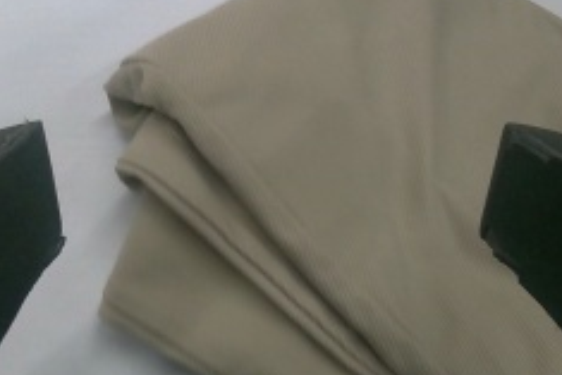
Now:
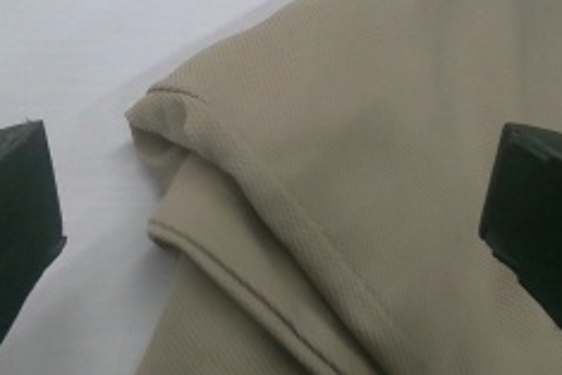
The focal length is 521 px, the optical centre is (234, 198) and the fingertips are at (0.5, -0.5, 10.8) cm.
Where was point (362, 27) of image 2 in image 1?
[298, 15]
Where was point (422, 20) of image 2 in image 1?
[351, 8]
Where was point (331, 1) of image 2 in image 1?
out of view
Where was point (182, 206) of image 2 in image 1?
[147, 150]
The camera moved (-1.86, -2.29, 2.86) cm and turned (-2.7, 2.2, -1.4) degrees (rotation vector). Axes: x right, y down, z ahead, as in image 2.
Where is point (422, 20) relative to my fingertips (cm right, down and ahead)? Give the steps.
In image 1: (351, 8)
Lens distortion: small
Corrected for the turn = (351, 8) rotated by (2.7, -2.2, 1.4) degrees = (337, -16)
Shift in x = 337 − 422 = -85 px
Pixels from centre = 337 − 234 = 103 px
Depth = (focal length × move right − pixels from centre × move ahead) / shift = (521 × (-1.86) − 103 × 2.86) / (-85) = (-969.06 − 294.58) / (-85) = -1263.64 / (-85) = 14.9 cm
Right of the camera = (x − centre x) × depth / focal length = (422 − 234) × 14.9 / 521 = 5.4 cm
Down from the camera = (y − centre y) × depth / focal length = (20 − 198) × 14.9 / 521 = -5.1 cm
From the fingertips = (right, down, depth) − fingertips = (5.4, -5.1, 14.9) − (0.5, -0.5, 10.8) = (4.9, -4.6, 4.1) cm
Would the fingertips close on that exact spot? no
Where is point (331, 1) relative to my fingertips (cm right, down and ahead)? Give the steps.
In image 1: out of view, so can't triangulate
Estimated depth ≈ 13.4 cm
Right of the camera = (x − centre x) × depth / focal length = (331 − 234) × 13.4 / 521 = 2.5 cm
Down from the camera = (y − centre y) × depth / focal length = (1 − 198) × 13.4 / 521 = -5.1 cm
From the fingertips = (right, down, depth) − fingertips = (2.5, -5.1, 13.4) − (0.5, -0.5, 10.8) = (2.0, -4.6, 2.6) cm
Would the fingertips close on that exact spot? no
